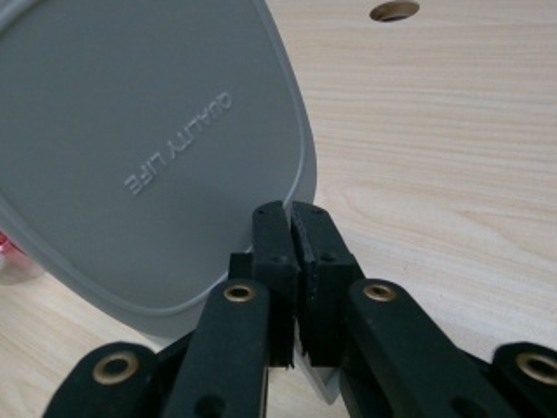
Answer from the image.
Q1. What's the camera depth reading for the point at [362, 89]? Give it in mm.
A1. 327 mm.

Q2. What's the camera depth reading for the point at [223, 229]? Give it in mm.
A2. 109 mm.

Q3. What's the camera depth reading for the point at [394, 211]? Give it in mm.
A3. 238 mm.

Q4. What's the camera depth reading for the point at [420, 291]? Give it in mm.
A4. 201 mm.

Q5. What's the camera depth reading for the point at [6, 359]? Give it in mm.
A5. 226 mm.

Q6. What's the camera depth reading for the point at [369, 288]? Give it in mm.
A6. 74 mm.

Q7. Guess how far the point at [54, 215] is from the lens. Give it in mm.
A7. 92 mm.

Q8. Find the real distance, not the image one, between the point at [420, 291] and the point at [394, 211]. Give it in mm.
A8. 55 mm.

